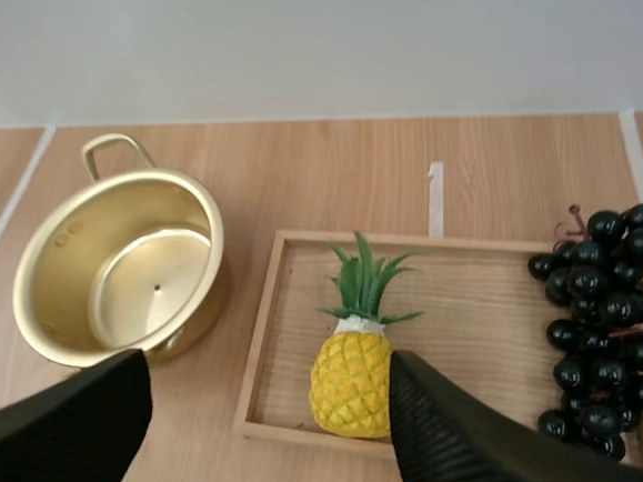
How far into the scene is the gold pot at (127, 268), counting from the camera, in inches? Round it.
15 inches
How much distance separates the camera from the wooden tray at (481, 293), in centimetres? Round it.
32 centimetres
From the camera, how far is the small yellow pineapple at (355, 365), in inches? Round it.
10 inches
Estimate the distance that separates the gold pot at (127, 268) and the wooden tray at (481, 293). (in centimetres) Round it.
30 centimetres
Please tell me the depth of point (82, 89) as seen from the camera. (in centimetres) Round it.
46 centimetres
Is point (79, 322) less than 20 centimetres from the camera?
no
